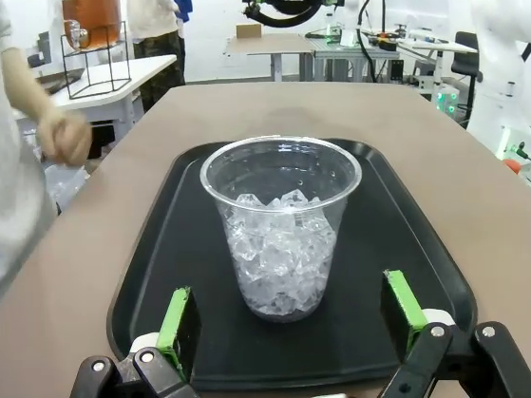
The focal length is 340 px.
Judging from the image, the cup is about 11.4cm long.
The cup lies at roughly 18.2cm from the camera.
